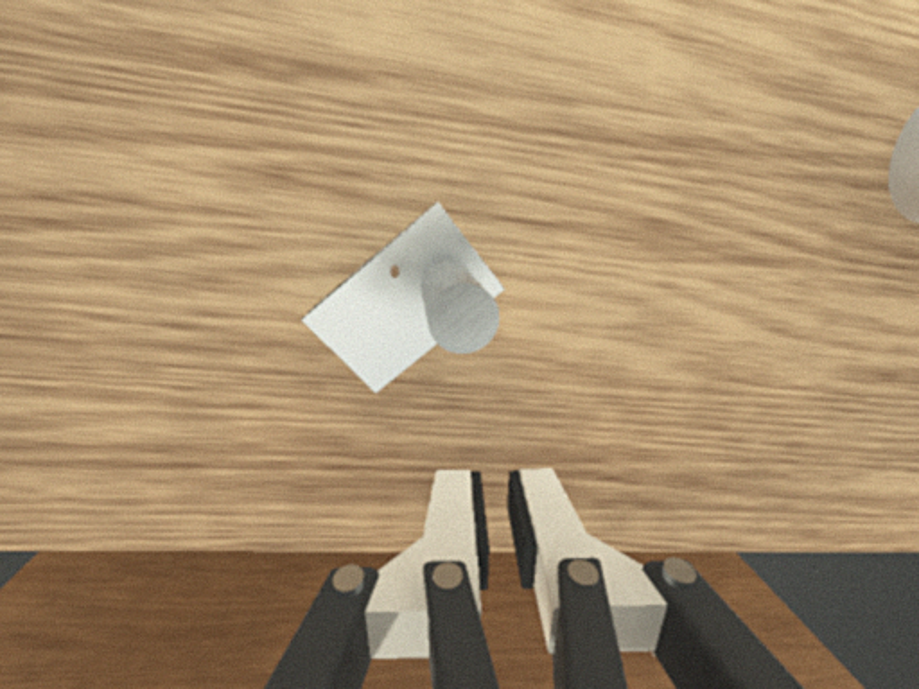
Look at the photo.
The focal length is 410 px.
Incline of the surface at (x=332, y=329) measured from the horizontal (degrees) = 0 degrees
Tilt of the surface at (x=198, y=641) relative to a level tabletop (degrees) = 90 degrees
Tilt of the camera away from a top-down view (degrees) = 21 degrees
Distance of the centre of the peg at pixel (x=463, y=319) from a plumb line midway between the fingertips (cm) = 1.5 cm
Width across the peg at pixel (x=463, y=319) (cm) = 3.1 cm
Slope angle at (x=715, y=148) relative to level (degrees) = 0 degrees
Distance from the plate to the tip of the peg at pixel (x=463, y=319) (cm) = 6.6 cm
